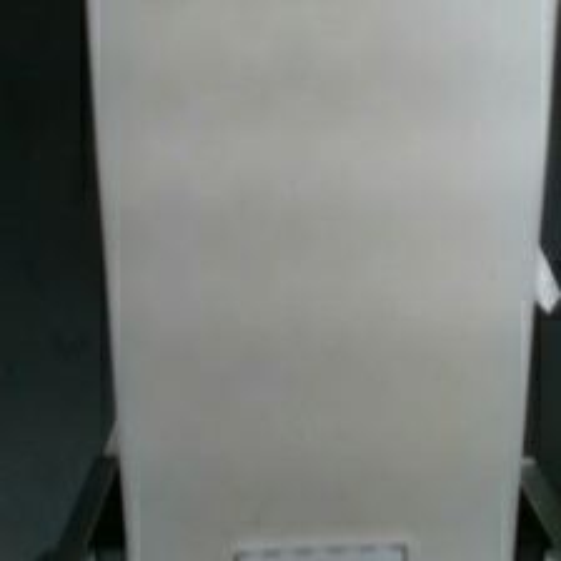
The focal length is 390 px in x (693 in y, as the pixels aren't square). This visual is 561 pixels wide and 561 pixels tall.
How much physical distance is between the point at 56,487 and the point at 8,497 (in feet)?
0.10

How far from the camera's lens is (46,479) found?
24.4cm

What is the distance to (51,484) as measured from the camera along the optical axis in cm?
24.5

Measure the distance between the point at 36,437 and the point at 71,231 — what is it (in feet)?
0.26

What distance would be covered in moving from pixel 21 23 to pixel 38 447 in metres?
0.14

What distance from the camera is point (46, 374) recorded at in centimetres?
23.2

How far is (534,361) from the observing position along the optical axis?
255 mm

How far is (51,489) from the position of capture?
24.5 centimetres

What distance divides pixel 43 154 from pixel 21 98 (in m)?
0.02

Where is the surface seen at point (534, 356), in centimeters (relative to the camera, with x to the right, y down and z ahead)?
(16.0, 2.9, 25.4)

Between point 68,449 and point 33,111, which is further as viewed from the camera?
point 68,449

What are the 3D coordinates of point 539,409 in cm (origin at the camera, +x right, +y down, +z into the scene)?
(16.9, 5.0, 26.2)

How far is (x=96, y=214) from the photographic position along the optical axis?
0.712ft

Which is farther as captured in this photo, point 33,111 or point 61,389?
point 61,389

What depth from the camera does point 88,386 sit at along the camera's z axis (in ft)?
0.77

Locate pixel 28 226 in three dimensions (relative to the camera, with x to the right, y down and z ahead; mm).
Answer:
(-139, -15, 216)

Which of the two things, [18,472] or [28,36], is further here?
[18,472]

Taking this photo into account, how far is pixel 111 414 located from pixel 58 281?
2.08 inches

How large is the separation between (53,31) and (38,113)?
1.01 inches

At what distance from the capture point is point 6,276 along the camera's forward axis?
0.22 m

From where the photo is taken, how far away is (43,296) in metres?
0.22
